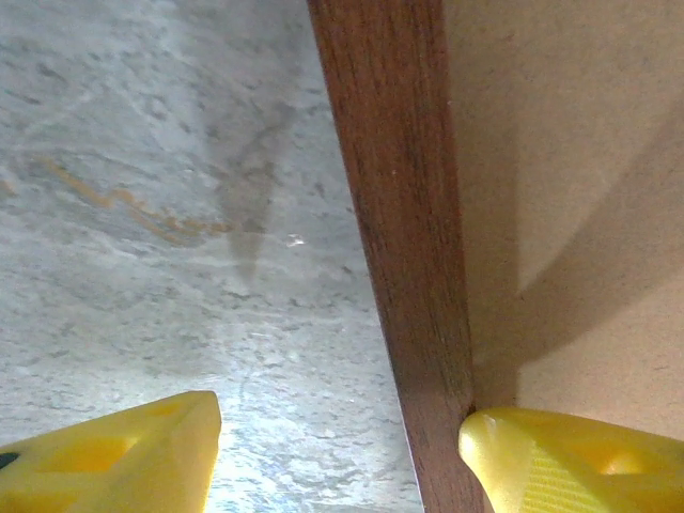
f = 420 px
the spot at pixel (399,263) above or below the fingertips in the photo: Above
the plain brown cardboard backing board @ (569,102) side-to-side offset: Right: 3.5 centimetres
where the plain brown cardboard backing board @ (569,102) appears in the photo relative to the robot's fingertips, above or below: Above
